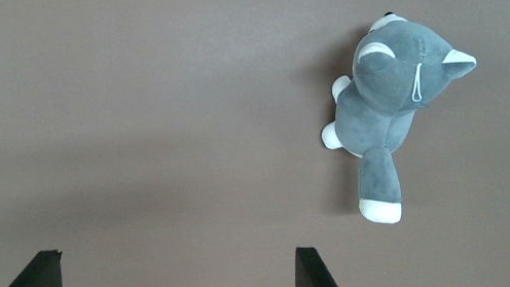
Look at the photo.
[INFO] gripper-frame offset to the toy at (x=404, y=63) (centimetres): 25 right, 8 up, 31 forward
